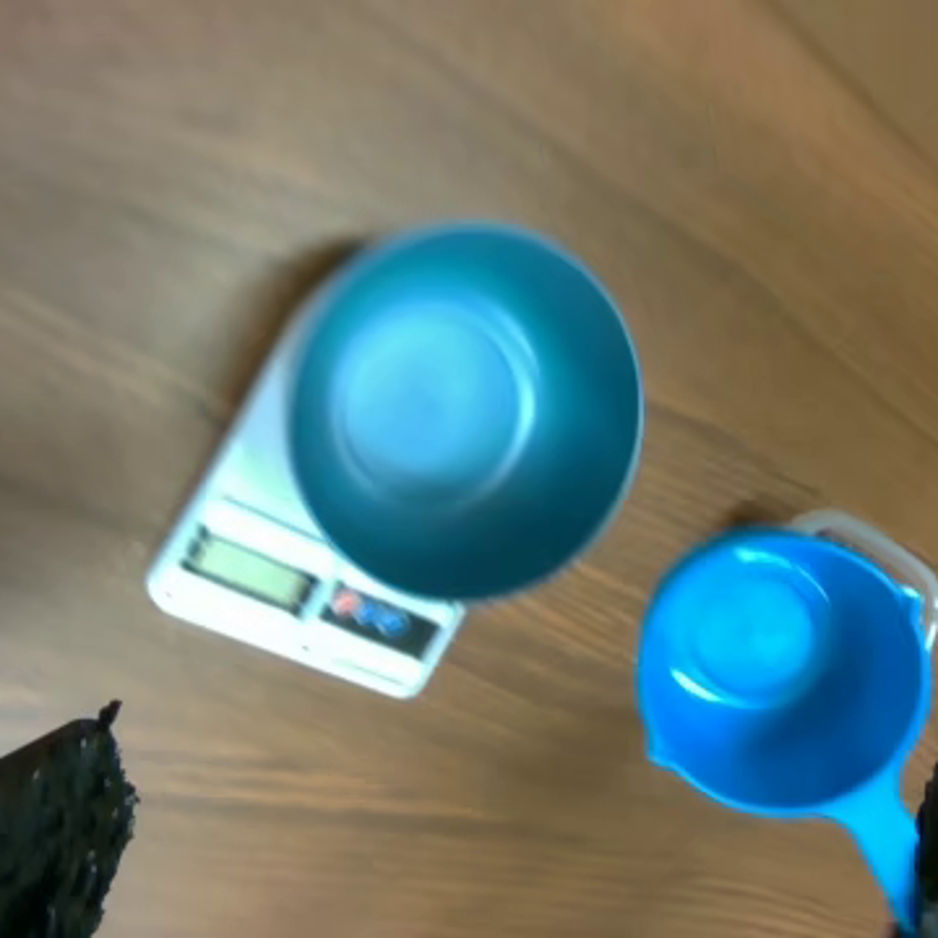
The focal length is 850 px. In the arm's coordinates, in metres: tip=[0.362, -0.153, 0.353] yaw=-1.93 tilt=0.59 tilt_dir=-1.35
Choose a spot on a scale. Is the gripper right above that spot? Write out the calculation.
Scale: at (246, 577)
Where the gripper would land: (171, 443)
Error right in the image ≈ 0.029 m
Error up in the image ≈ -0.065 m
Image right, in the arm's axes = (cos(yaw), sin(yaw)) = (cos(-1.93), sin(-1.93)) = (-0.352, -0.936)
Image up, in the arm's axes = (-sin(yaw), cos(yaw)) = (0.936, -0.352)
Move = error right * image right + error up * image up = 0.029 * (-0.352, -0.936) + (-0.065) * (0.936, -0.352) = (-0.071, -0.004) m
Target = tip + move = (0.362, -0.153) + (-0.071, -0.004) = (0.291, -0.157) m
Length of the move = sqrt((-0.071)^2 + (-0.004)^2) = 0.071 m
Lined up (within 0.02 m)? 0.071 >= 0.02, so no
